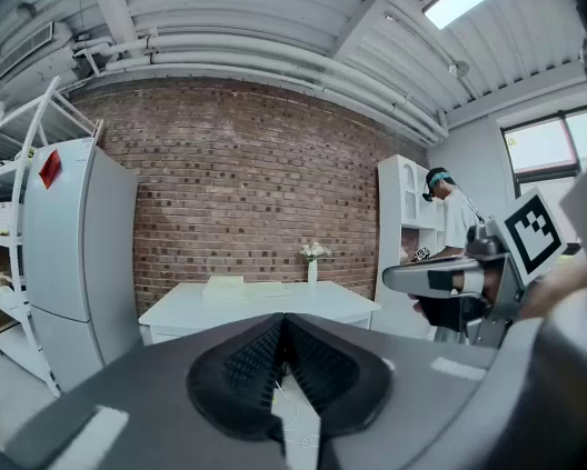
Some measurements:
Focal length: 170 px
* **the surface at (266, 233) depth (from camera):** 1.3 meters
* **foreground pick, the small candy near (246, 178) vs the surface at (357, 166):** not found
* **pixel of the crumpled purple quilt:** crumpled purple quilt not found
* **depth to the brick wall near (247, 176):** 1.2 meters
